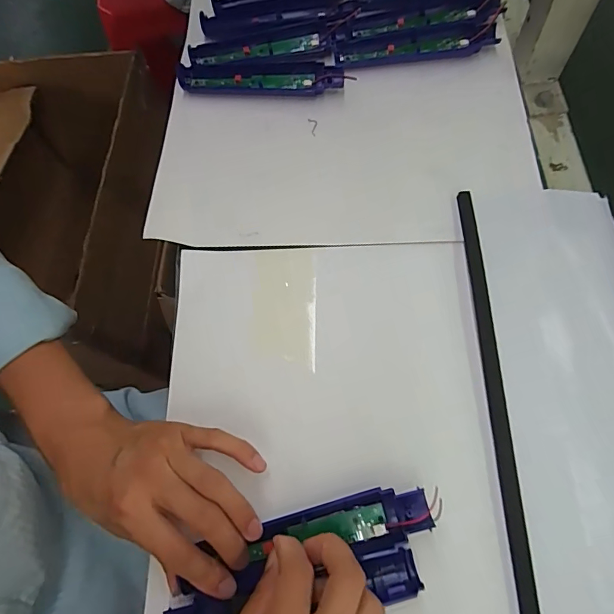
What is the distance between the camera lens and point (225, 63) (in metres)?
0.466

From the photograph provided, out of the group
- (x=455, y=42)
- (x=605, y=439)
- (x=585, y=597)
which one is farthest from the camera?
(x=455, y=42)

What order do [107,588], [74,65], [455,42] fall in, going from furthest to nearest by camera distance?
[74,65], [455,42], [107,588]

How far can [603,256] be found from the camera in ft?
1.172

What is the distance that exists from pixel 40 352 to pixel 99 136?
87.7cm

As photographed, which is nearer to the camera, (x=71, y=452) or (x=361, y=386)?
(x=71, y=452)

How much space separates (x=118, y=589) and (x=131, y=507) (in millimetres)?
142

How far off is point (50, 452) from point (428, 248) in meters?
0.338

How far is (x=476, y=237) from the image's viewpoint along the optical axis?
38.1cm

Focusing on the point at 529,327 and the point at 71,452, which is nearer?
the point at 71,452

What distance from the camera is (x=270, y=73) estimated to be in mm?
456

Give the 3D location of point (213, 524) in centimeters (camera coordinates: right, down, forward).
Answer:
(-5.9, 13.8, 27.3)

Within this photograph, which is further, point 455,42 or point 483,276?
point 455,42

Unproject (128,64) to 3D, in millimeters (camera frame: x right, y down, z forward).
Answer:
(-360, -490, 854)

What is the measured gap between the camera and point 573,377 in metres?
0.335

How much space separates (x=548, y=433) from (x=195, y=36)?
52.7 cm

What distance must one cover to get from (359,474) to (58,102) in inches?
41.05

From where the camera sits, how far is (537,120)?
0.426 metres

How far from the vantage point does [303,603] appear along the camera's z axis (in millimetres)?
232

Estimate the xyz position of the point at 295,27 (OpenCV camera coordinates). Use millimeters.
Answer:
(-12, -319, 477)

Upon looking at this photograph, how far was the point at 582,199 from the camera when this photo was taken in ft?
1.254

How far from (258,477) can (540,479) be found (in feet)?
0.695

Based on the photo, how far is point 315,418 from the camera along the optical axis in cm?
36.2
